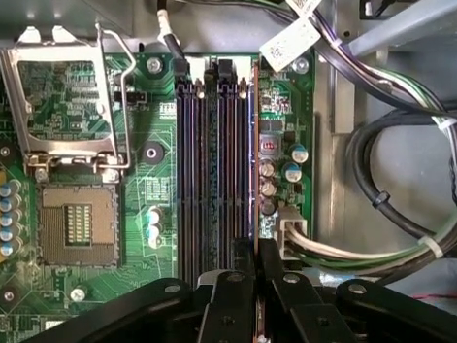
is the open processor socket over 0.02 m wide
(Y/N) Y
